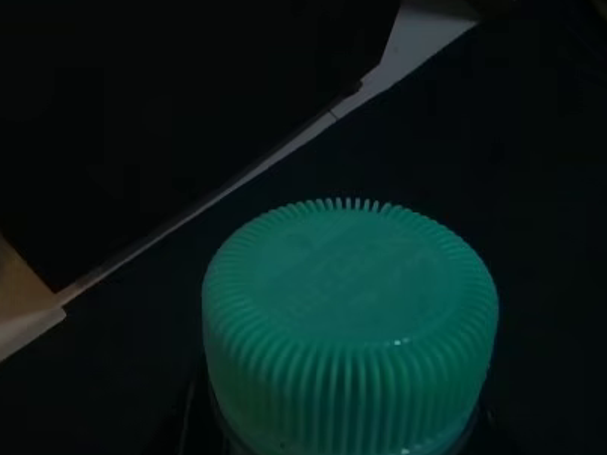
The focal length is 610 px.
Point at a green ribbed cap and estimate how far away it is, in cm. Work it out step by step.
Position in the image: (350, 312)
Edges: (205, 341), (493, 341)
Span in pixels = 493 - 205 = 288 px
Physical span: about 3.2 cm
Depth = focal length * physical span / span in pixels = 610 * 3.2 / 288 = 6.8 cm
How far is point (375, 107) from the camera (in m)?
0.678
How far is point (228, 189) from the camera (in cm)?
62.3
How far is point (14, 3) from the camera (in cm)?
27.8
